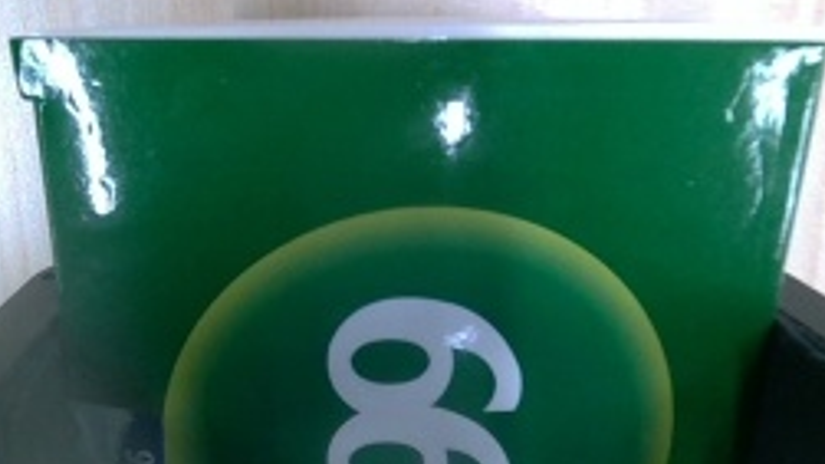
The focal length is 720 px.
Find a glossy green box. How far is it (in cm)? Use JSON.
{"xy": [425, 232], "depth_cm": 7.1}
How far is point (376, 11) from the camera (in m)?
0.148
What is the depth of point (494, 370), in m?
0.074
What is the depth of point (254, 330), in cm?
7.4
